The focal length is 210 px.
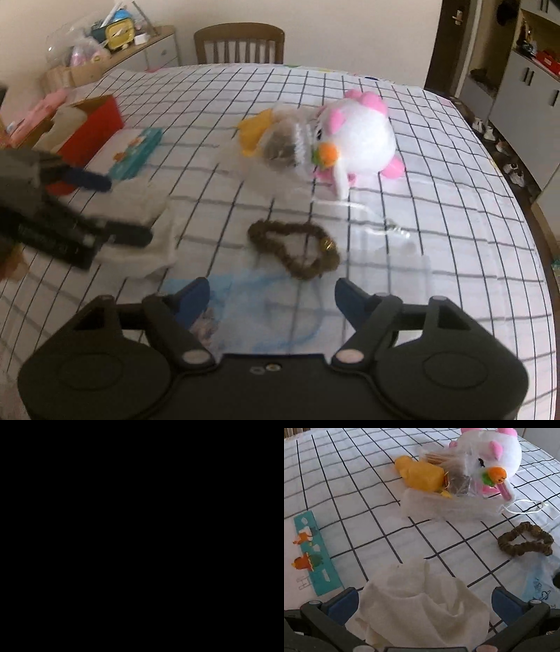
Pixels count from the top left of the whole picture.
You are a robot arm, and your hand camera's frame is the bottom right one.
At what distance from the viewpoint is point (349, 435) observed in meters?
0.40

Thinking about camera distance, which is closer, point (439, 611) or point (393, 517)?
point (439, 611)

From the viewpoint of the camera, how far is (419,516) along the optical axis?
0.26 meters

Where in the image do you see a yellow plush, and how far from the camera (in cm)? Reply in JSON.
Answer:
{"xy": [421, 474], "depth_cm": 25.1}

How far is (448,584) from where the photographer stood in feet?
0.60

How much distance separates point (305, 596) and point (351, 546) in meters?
0.08

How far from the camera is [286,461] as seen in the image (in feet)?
1.08

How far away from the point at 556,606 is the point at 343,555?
231 mm

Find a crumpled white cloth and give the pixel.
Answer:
[425,604]

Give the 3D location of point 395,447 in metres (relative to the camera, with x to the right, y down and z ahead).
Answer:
(-0.051, -0.176, 0.370)

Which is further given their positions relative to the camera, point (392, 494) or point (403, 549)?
point (392, 494)

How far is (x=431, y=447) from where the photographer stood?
37.8 centimetres

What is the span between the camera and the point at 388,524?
243 mm

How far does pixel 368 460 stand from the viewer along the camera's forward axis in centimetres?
33.4

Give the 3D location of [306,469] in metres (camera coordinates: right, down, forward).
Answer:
(-0.202, -0.124, 0.312)

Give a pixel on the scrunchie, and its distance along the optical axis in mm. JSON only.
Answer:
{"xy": [526, 541], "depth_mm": 222}

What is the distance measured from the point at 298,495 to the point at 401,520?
16.5 centimetres

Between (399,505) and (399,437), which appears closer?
(399,505)

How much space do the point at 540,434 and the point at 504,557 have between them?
6.799 feet

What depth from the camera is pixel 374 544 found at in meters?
0.22
